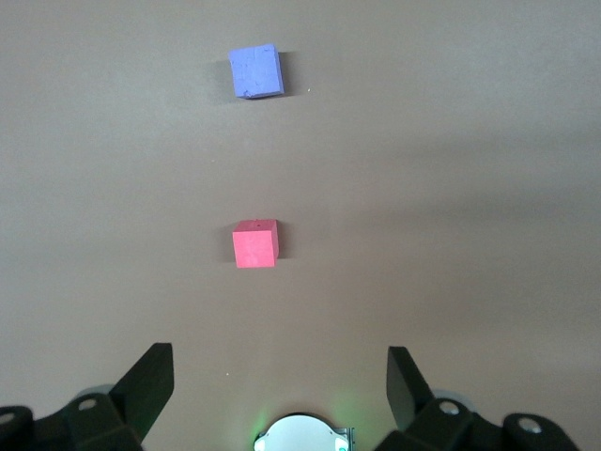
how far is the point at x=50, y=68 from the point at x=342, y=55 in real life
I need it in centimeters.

about 44.0 centimeters

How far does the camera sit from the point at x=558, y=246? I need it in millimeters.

about 591 millimeters

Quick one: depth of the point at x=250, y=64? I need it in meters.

about 0.479 meters

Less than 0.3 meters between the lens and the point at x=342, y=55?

no

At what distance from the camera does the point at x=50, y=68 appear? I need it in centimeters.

about 54.6 centimeters

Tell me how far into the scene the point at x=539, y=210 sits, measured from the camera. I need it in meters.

about 0.575 meters

